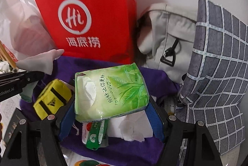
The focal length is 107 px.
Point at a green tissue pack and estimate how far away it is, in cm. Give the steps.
Location: (110, 92)
Endpoints: (106, 67), (114, 117)
Span in pixels = sqrt((114 - 106)^2 + (117 - 67)^2) = 51 px
Real span: about 5.3 cm
Distance from the camera = focal length * real span / span in pixels = 107 * 5.3 / 51 = 11.1 cm
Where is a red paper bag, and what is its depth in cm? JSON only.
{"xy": [89, 11], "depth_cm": 18.0}
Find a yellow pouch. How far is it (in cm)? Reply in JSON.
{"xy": [52, 97], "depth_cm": 22.1}
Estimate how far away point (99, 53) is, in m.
0.26
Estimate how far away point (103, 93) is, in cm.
10.1
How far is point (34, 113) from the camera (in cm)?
20.2
